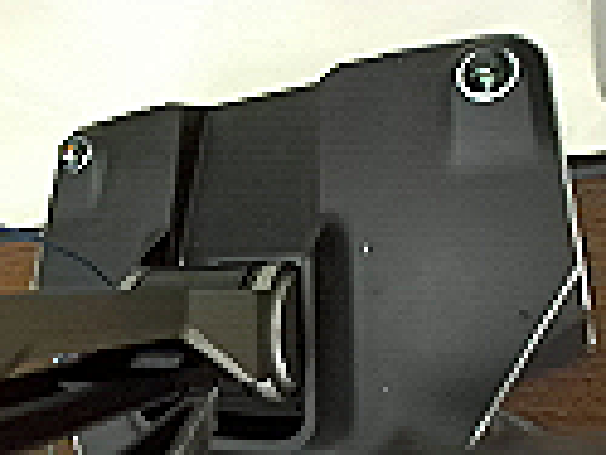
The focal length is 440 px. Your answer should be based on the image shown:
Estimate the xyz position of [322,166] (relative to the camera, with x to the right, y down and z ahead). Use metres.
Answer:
(0.021, -0.064, 0.463)

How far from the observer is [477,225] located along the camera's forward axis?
40.6cm

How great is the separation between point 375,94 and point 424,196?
4.87 inches

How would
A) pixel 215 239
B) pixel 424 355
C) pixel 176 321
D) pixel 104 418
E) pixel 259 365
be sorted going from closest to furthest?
pixel 104 418, pixel 176 321, pixel 259 365, pixel 424 355, pixel 215 239

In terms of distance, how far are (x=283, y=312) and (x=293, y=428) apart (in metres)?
0.121

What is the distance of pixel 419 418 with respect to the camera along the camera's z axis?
379 mm

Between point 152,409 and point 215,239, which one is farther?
point 215,239

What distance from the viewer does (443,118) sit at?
43.6cm

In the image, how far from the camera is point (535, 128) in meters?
0.406

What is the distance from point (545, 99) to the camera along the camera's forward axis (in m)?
0.408

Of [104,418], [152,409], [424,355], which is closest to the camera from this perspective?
[104,418]

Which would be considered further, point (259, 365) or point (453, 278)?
point (453, 278)

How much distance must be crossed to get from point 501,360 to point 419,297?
0.083 metres

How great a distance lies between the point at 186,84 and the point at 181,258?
0.507 metres

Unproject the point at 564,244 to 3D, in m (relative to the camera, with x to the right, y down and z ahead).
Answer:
(0.221, 0.014, 0.378)

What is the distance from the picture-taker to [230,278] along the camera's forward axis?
391 millimetres

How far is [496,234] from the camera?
1.308ft

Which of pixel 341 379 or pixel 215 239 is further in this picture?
pixel 215 239

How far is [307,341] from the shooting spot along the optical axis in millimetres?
390

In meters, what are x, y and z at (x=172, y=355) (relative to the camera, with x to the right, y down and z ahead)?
(-0.101, 0.099, 0.333)

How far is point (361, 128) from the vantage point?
0.461 meters

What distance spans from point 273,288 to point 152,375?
0.406ft

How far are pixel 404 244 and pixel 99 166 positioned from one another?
434 mm
